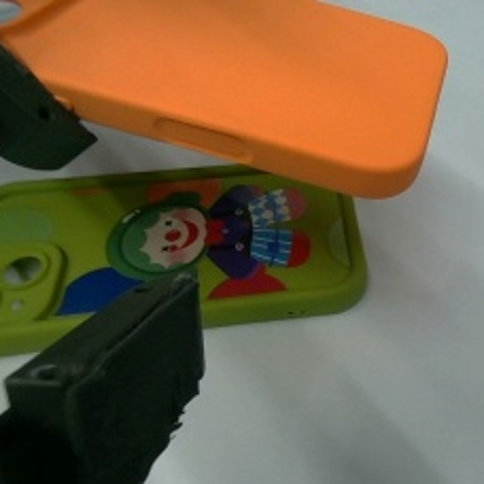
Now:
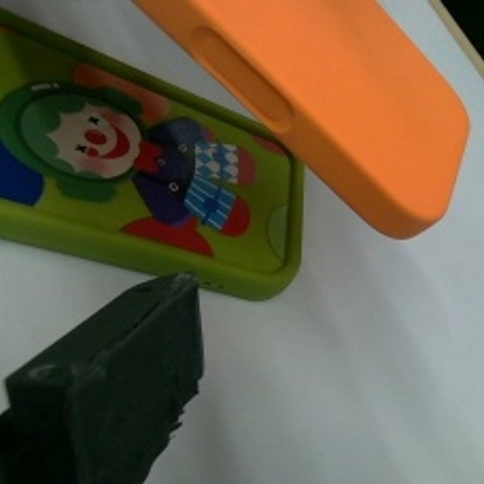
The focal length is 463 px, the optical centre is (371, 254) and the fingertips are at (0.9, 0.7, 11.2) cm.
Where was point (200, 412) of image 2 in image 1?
[302, 437]
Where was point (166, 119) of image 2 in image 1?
[220, 195]
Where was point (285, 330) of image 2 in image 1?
[370, 331]
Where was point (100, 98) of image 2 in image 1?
[169, 204]
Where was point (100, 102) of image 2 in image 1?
[169, 207]
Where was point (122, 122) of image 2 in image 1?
[188, 214]
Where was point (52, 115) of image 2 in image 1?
[140, 234]
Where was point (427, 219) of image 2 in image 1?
[405, 166]
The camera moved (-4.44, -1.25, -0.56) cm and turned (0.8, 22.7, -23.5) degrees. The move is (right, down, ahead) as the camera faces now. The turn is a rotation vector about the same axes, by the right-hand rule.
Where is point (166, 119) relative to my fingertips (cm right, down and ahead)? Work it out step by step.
Same point in image 1: (220, 195)
Lens distortion: small
Corrected for the turn = (220, 195) rotated by (-0.8, -22.7, 23.5) degrees = (28, 77)
Shift in x = 28 - 166 = -138 px
Pixels from centre = 28 - 371 = -343 px
Depth = (focal length * move right - pixels from centre * move ahead) / shift = (463 * (-4.44) - (-343) * (-0.56)) / (-138) = (-2055.72 - 192.08) / (-138) = -2247.8 / (-138) = 16.3 cm
Right of the camera = (x - centre x) * depth / focal length = (166 - 371) * 16.3 / 463 = -7.2 cm
Down from the camera = (y - centre y) * depth / focal length = (119 - 254) * 16.3 / 463 = -4.8 cm
From the fingertips = (right, down, depth) - fingertips = (-7.2, -4.8, 16.3) - (0.9, 0.7, 11.2) = (-8.1, -5.5, 5.1) cm
Between the fingers? no
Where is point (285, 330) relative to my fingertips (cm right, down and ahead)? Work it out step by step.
Same point in image 1: (370, 331)
Lens distortion: small
Corrected for the turn = (370, 331) rotated by (-0.8, -22.7, 23.5) degrees = (145, 298)
Shift in x = 145 - 285 = -140 px
Pixels from centre = 145 - 371 = -226 px
Depth = (focal length * move right - pixels from centre * move ahead) / shift = (463 * (-4.44) - (-226) * (-0.56)) / (-140) = (-2055.72 - 126.56) / (-140) = -2182.28 / (-140) = 15.6 cm
Right of the camera = (x - centre x) * depth / focal length = (285 - 371) * 15.6 / 463 = -2.9 cm
Down from the camera = (y - centre y) * depth / focal length = (330 - 254) * 15.6 / 463 = 2.6 cm
From the fingertips = (right, down, depth) - fingertips = (-2.9, 2.6, 15.6) - (0.9, 0.7, 11.2) = (-3.8, 1.9, 4.4) cm
Between the fingers? no
